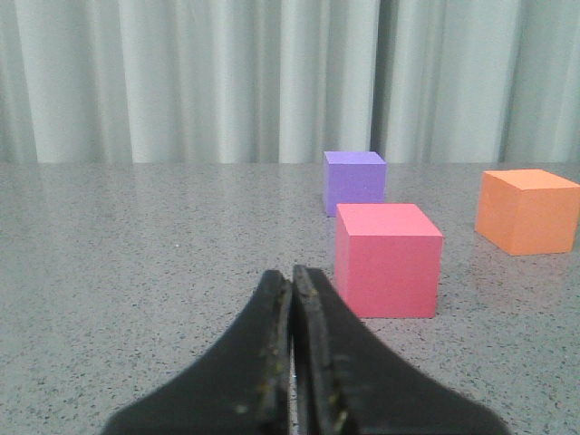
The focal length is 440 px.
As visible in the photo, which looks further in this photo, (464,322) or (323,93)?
(323,93)

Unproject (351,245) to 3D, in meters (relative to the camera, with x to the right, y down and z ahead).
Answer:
(0.039, 0.031, 0.284)

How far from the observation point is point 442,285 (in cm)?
34.4

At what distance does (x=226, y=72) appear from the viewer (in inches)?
26.27

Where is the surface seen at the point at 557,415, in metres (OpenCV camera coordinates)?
(0.132, 0.108, 0.221)

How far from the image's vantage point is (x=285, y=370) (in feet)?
0.276

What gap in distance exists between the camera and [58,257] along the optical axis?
0.383 metres

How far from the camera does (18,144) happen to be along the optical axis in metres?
0.711

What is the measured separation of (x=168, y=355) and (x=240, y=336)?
20.0 cm

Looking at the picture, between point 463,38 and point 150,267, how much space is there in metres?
0.583

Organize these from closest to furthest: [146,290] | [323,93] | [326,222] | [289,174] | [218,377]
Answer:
[218,377]
[146,290]
[326,222]
[289,174]
[323,93]

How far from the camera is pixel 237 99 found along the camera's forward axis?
69.1 centimetres

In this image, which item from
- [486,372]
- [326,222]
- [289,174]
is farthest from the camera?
[289,174]

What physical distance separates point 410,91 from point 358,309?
1.590 feet

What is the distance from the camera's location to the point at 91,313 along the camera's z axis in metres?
0.304

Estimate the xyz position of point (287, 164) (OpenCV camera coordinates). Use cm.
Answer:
(-0.5, -5.2, 70.8)

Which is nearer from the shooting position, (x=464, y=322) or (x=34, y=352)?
(x=34, y=352)

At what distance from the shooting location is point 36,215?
0.480 m

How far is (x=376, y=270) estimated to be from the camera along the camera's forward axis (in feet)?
0.949

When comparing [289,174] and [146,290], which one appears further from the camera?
[289,174]

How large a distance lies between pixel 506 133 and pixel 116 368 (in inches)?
27.63

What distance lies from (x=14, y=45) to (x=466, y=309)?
0.697 meters
